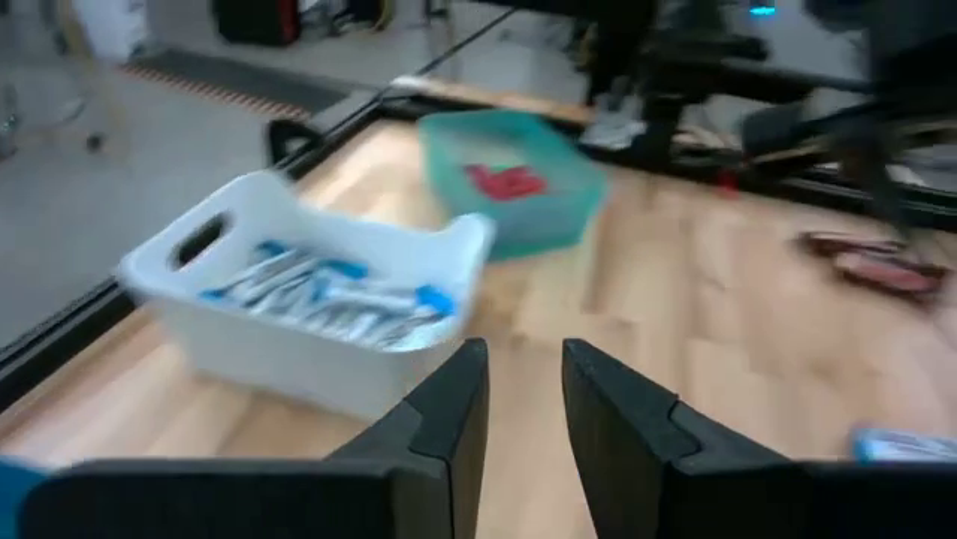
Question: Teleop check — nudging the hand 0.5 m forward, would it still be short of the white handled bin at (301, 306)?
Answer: Nope.

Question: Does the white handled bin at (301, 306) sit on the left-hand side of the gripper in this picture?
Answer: Yep.

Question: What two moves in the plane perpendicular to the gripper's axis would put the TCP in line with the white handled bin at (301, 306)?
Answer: Left 0.139 m and down 0.082 m.

